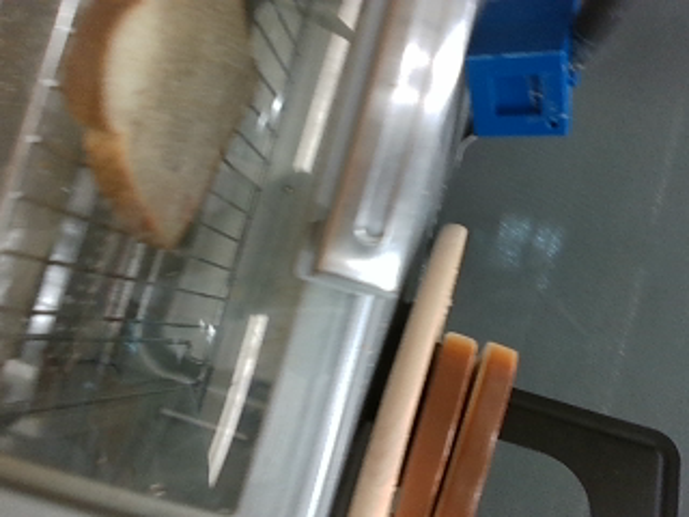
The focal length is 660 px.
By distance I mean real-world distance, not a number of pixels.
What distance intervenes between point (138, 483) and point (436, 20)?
6.27 inches

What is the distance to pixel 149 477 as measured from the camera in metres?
0.211

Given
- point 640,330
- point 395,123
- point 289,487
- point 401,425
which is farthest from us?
point 640,330

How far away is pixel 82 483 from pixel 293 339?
0.243 ft

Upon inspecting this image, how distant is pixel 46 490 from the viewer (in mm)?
192

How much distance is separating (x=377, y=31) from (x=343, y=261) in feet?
0.192

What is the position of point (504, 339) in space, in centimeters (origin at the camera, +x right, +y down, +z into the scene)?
(11.8, 6.6, 51.8)

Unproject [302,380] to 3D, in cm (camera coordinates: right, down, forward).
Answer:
(-1.6, 3.8, 20.3)

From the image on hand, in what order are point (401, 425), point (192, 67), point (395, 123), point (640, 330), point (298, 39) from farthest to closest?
point (640, 330)
point (298, 39)
point (192, 67)
point (401, 425)
point (395, 123)

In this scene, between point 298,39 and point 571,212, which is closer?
point 298,39

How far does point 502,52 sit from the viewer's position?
269 mm

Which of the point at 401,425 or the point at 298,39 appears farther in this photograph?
the point at 298,39

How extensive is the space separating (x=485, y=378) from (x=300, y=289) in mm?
90

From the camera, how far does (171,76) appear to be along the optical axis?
0.244 metres

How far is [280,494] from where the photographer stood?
0.656 feet

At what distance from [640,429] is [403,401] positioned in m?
0.183

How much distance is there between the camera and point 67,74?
0.206 m

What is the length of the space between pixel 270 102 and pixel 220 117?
0.150 metres

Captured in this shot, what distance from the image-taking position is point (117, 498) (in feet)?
0.638

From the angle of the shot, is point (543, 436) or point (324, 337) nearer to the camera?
point (324, 337)

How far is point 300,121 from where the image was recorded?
434 millimetres

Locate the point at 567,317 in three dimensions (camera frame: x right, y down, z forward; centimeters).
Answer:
(16.5, 4.8, 51.4)

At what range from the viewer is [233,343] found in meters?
0.420
